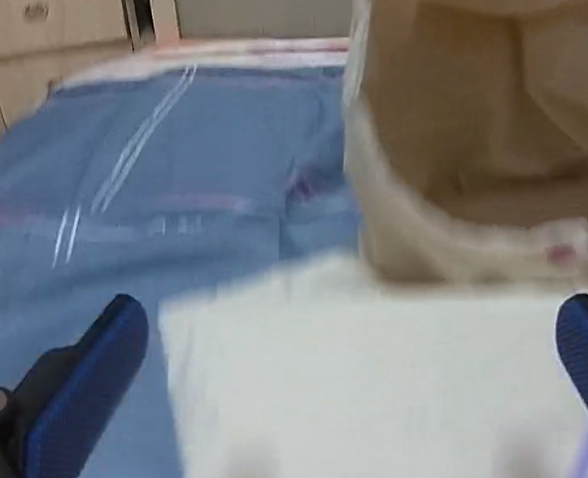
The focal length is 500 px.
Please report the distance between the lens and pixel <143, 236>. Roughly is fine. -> Roughly 39 centimetres.
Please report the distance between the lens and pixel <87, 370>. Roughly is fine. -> Roughly 9 centimetres.
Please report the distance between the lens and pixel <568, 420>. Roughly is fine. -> Roughly 18 centimetres.
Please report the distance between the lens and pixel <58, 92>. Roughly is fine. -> Roughly 75 centimetres.
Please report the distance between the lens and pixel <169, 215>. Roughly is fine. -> Roughly 42 centimetres.
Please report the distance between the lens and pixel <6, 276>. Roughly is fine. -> Roughly 36 centimetres.
